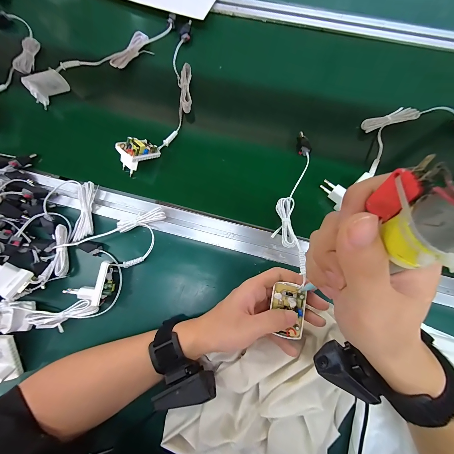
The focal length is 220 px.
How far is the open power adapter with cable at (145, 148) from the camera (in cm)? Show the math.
Edges: (191, 21), (117, 152)
True span ≈ 25.5 cm
Span in pixels = sqrt((191 - 117)^2 + (152 - 21)^2) = 150 px
Depth = focal length * true span / span in pixels = 220 * 25.5 / 150 = 37.4 cm
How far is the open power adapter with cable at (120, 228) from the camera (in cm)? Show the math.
Edges: (57, 247), (161, 206)
True span ≈ 15.9 cm
Span in pixels = sqrt((161 - 57)^2 + (247 - 206)^2) = 112 px
Depth = focal length * true span / span in pixels = 220 * 15.9 / 112 = 31.2 cm
